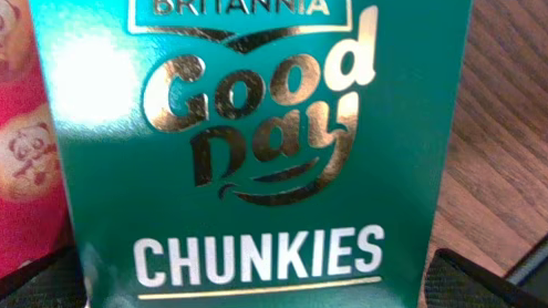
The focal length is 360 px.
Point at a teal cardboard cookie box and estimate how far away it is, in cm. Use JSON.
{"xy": [250, 59], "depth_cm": 6.6}
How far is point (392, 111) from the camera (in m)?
0.072
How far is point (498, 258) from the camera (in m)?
0.137
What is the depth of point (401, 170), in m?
0.076
